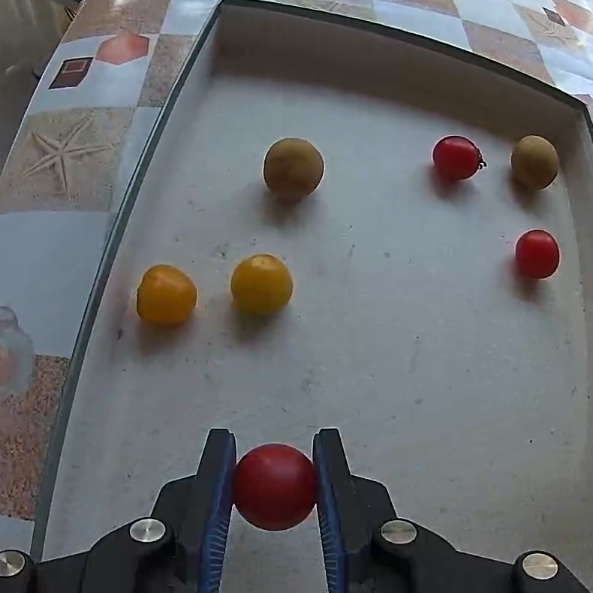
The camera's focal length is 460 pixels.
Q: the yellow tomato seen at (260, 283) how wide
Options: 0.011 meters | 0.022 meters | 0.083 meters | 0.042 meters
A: 0.022 meters
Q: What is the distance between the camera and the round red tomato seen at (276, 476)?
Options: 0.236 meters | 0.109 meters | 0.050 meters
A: 0.109 meters
